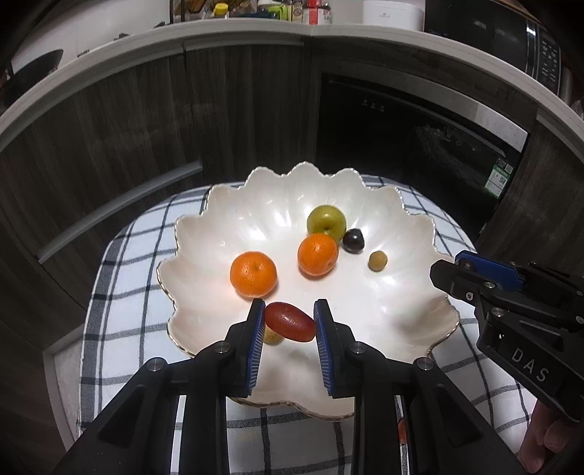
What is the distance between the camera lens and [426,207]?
33.6 centimetres

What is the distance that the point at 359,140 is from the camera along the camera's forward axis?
58.0cm

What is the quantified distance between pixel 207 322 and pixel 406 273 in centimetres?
21.5

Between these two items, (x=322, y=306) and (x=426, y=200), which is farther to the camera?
(x=426, y=200)

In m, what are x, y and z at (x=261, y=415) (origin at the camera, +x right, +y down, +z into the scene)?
(-0.024, 0.144, 0.154)

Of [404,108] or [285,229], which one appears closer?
[285,229]

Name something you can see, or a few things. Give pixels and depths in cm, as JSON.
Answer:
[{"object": "bowl", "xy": [189, 234], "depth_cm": 21.6}]

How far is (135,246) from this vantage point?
0.270m

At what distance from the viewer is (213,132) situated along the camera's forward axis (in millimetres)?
518

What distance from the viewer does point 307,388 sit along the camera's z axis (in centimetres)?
14.8

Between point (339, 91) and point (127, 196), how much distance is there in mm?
654

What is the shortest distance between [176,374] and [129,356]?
17.9 centimetres

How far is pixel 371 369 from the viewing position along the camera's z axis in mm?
63

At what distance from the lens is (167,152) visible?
472 millimetres

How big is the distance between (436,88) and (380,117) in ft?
0.608

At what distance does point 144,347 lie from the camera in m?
0.181

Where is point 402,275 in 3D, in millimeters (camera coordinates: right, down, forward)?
(130, 31, 234)

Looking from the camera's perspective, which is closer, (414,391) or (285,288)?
(414,391)
